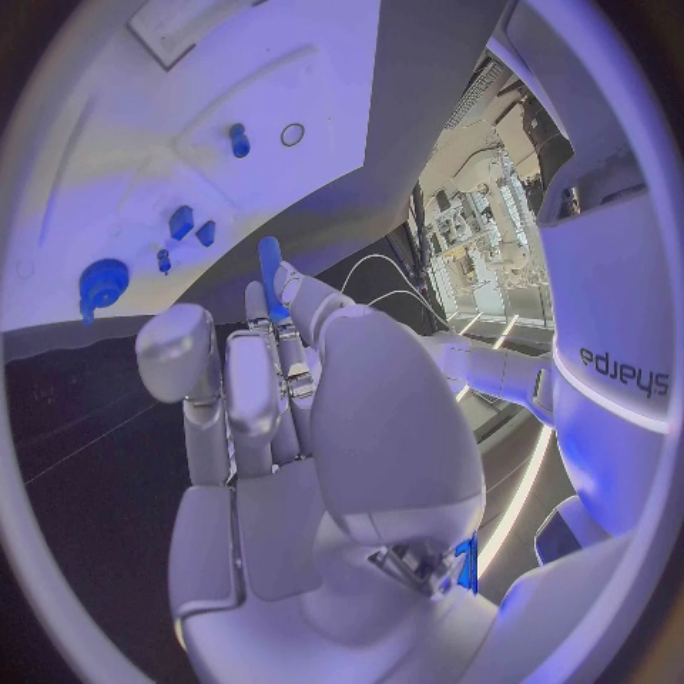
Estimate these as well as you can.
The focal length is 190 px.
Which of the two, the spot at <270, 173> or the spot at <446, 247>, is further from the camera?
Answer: The spot at <446, 247>
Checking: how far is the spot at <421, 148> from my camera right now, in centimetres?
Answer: 23 cm
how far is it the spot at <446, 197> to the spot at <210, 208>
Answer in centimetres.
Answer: 318 cm
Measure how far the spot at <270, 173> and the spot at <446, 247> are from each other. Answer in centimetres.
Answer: 329 cm
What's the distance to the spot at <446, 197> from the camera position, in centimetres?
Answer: 226 cm
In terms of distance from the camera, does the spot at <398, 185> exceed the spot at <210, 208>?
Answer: Yes
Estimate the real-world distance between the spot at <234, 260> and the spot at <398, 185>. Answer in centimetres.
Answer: 33 cm
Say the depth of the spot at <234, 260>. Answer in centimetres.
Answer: 29 cm
